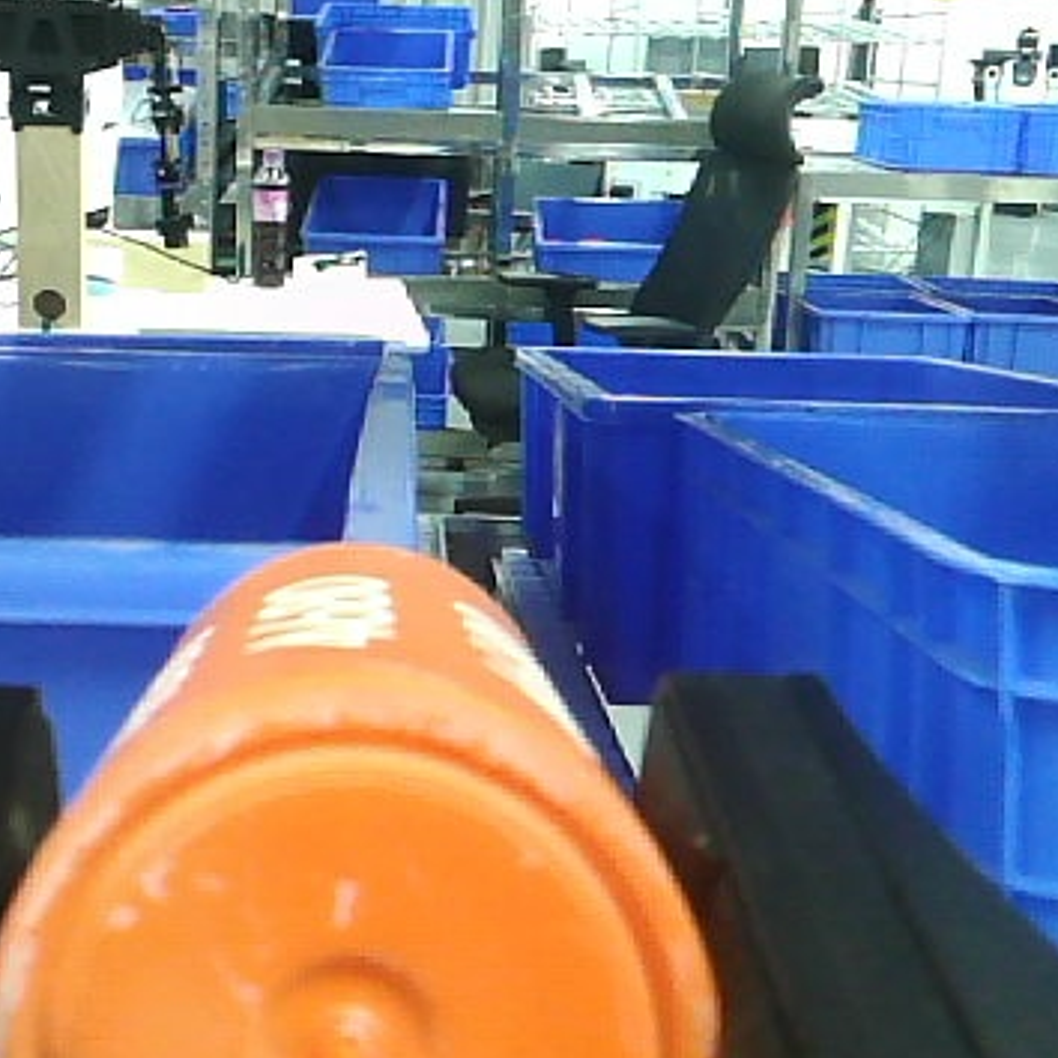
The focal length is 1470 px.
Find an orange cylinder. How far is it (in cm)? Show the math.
Location: (345, 901)
Opposite edges: (49, 838), (653, 838)
Apparent span = 653 − 49 = 604 px
Actual span ≈ 3.6 cm
Depth = focal length × actual span ÷ apparent span = 1470 × 3.6 ÷ 604 = 8.8 cm
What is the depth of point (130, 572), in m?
0.309
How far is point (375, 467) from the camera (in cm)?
43.0
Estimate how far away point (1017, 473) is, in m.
0.745
